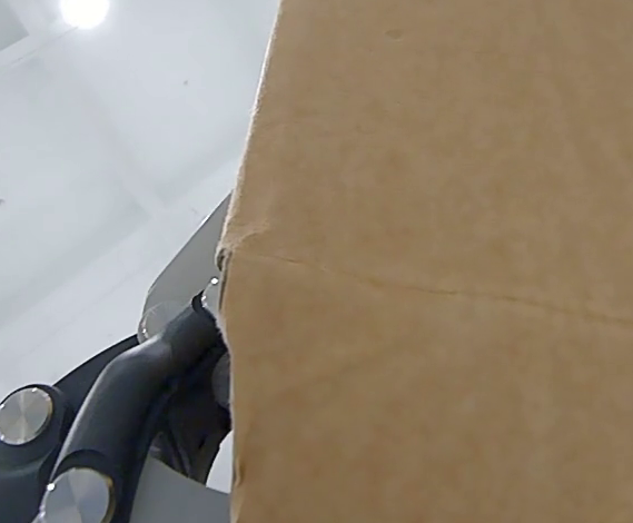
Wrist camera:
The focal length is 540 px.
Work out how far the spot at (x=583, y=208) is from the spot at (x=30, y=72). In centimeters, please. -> 433.9
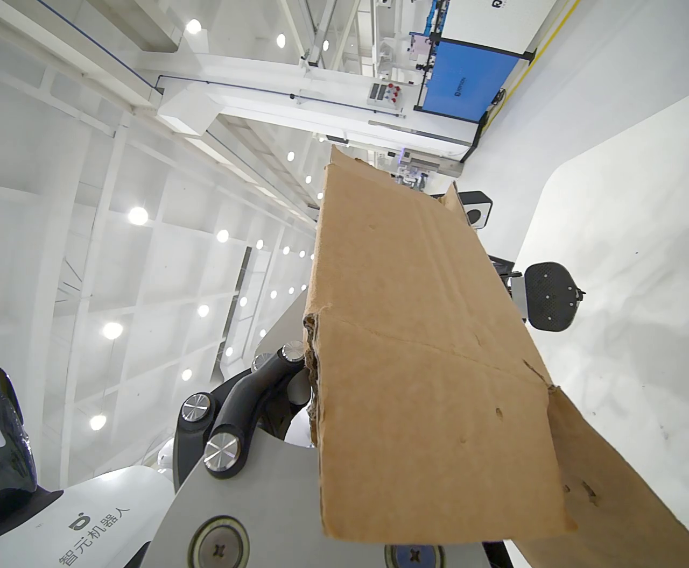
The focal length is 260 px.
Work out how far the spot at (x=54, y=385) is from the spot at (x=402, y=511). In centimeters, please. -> 444.3
